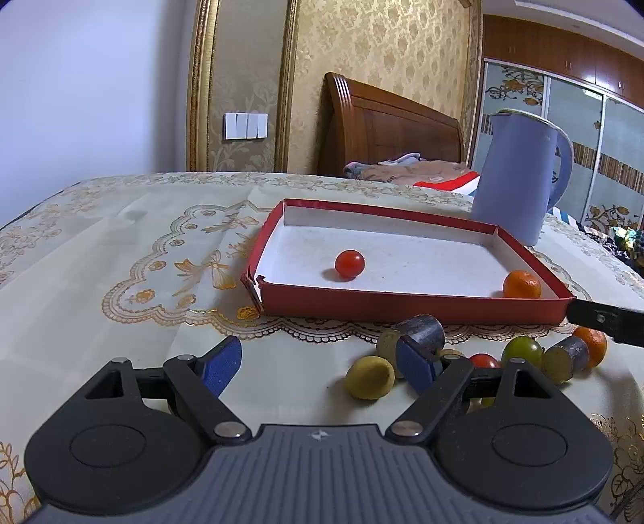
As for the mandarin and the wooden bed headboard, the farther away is the wooden bed headboard.
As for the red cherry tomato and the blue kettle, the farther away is the blue kettle.
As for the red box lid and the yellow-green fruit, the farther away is the red box lid.
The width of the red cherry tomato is one inch.
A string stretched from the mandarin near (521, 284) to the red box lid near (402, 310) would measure six inches.
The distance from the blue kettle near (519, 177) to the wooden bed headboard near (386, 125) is forty-six inches.
